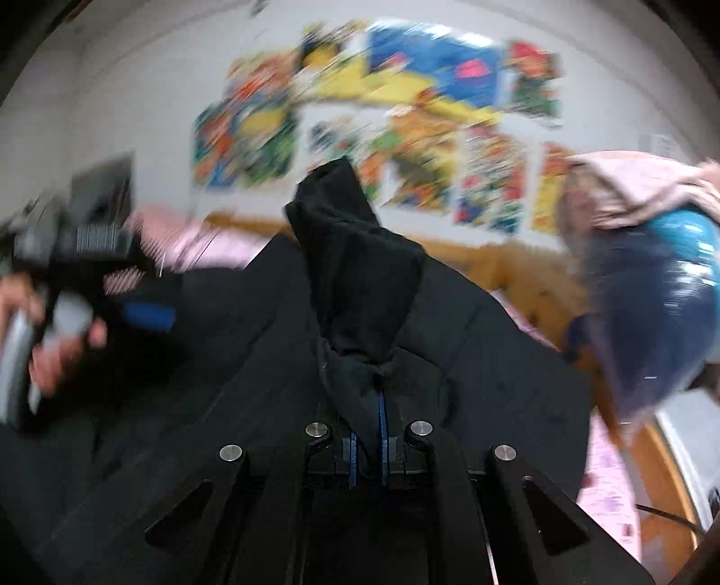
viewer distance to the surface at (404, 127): 801 millimetres
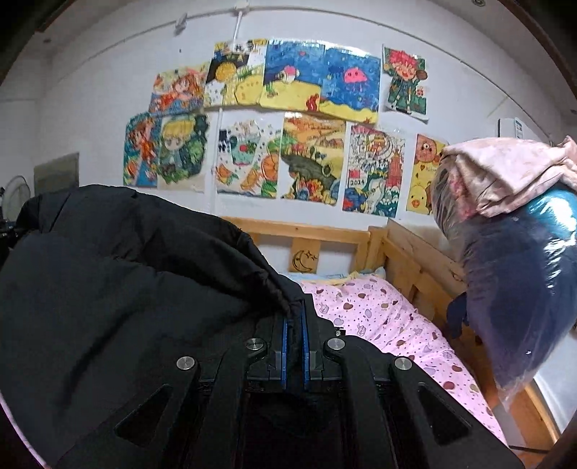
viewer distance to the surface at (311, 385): 60 millimetres
